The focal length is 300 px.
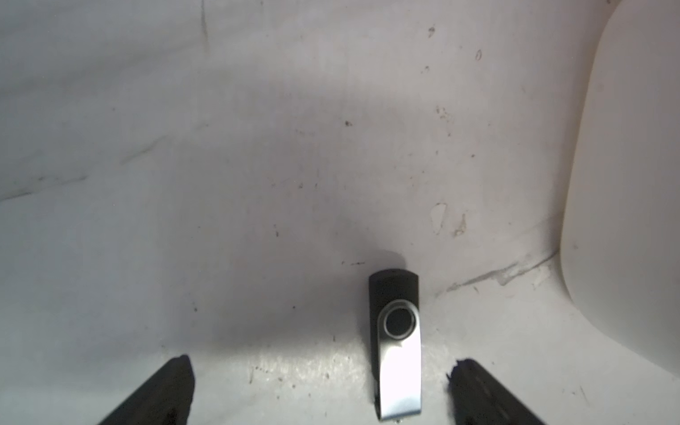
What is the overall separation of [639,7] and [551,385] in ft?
0.48

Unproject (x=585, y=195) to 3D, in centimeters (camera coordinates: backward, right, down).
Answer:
(-12.3, 9.6, -0.7)

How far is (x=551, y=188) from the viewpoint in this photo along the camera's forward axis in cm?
13.2

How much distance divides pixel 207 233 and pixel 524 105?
5.25 inches

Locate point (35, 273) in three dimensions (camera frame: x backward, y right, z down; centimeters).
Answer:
(-9.7, -10.3, 1.9)

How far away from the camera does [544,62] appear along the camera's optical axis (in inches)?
4.92

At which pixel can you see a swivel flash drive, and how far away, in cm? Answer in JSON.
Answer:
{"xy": [396, 344], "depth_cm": 11.5}

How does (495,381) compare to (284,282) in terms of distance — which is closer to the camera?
(495,381)

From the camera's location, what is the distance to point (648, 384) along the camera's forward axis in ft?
0.50

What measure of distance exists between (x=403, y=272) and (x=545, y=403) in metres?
0.10

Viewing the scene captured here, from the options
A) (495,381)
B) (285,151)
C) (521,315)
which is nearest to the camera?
(495,381)

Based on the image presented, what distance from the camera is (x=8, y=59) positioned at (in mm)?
89

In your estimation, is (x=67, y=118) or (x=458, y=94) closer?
(x=67, y=118)

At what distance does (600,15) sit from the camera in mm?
128

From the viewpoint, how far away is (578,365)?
0.14 metres

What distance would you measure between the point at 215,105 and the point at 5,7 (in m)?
0.07

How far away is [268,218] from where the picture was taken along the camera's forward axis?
11.0cm

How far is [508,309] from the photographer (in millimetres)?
135
